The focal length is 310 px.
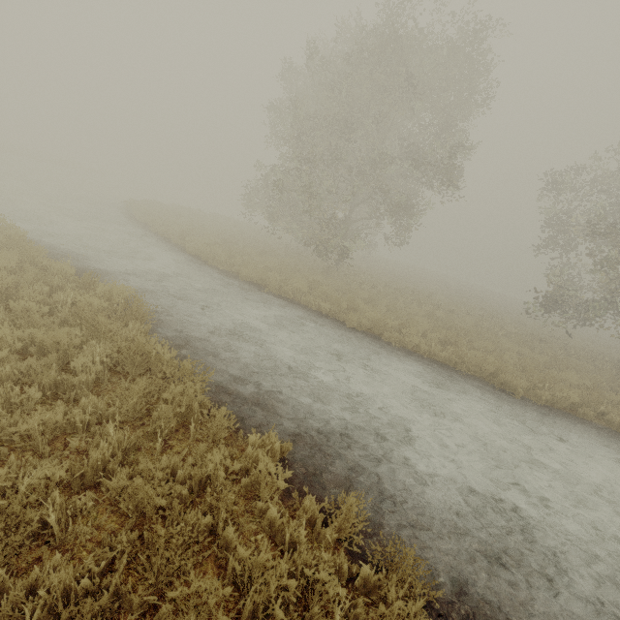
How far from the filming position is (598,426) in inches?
363

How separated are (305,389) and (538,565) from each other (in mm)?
4356

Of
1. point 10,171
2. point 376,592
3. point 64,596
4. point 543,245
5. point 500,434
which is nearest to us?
point 64,596

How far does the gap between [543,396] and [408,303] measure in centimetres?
903

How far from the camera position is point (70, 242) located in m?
11.7

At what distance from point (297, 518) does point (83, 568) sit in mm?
2004

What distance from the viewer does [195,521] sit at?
304 cm

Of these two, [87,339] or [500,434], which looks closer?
[87,339]

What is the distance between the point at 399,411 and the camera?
6.97 metres

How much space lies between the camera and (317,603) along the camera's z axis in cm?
283

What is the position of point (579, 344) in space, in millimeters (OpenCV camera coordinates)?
(18277, 2330, 21000)

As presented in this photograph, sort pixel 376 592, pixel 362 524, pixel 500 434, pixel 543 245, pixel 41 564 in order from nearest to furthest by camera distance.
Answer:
pixel 41 564, pixel 376 592, pixel 362 524, pixel 500 434, pixel 543 245

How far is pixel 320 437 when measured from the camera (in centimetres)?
527

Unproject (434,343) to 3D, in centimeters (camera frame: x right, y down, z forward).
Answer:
(441, 118, 1098)

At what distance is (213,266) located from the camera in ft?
46.5

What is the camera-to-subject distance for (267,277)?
1349 cm

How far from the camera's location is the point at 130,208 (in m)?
24.0

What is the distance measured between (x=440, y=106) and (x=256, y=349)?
17.4 metres

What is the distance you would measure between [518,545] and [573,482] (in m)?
3.11

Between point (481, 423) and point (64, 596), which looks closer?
point (64, 596)

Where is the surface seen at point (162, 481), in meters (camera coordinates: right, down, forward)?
(-1.54, 1.79, 3.23)

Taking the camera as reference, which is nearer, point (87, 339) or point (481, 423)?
point (87, 339)
